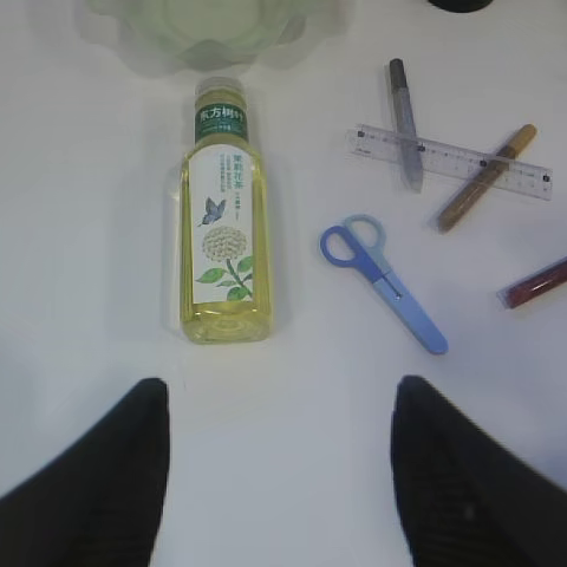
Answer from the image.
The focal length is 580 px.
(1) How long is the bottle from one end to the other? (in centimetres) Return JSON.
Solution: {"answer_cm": 19.6}
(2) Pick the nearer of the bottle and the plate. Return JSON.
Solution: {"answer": "bottle"}
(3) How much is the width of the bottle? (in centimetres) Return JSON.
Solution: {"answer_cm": 6.1}
